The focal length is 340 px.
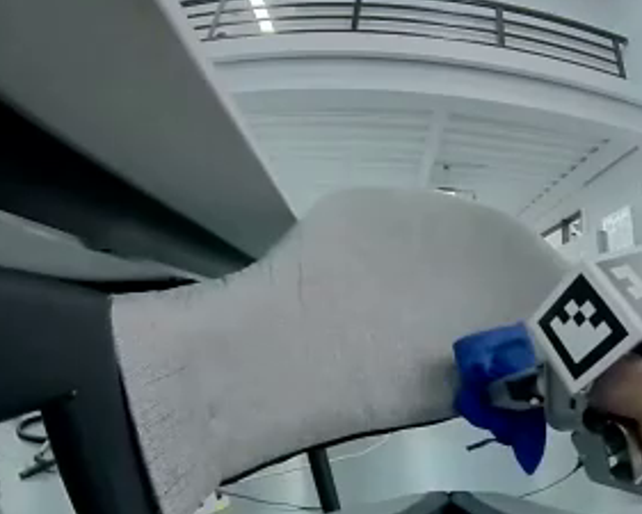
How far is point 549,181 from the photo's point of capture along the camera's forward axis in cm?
393.9

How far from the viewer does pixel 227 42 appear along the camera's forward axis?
9.176 feet

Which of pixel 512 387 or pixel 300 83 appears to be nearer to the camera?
pixel 512 387

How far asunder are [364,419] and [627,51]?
4.328m

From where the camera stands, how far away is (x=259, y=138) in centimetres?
390.8

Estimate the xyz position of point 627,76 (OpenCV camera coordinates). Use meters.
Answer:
(2.787, -2.043, 2.467)

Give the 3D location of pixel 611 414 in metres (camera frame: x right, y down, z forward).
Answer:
(0.187, 0.102, 0.156)

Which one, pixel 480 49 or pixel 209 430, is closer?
pixel 209 430

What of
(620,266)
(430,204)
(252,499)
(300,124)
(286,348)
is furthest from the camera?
(300,124)

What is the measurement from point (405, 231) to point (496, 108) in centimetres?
268.0

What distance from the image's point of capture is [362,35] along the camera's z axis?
2603mm

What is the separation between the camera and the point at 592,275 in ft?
0.521

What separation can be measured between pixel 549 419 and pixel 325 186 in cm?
497.0

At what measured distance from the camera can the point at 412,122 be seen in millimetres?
3318

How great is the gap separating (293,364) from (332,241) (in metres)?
0.128

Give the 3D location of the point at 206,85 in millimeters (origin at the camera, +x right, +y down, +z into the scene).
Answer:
(-60, -84, 178)

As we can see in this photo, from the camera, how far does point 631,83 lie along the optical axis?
2.166 meters

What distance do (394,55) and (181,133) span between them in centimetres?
281.2

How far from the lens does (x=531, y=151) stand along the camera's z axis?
132.98 inches

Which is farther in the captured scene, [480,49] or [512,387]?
[480,49]

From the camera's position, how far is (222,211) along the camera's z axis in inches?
14.12

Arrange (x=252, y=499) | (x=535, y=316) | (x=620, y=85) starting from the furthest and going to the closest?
(x=620, y=85) → (x=252, y=499) → (x=535, y=316)

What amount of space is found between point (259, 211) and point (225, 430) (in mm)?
212
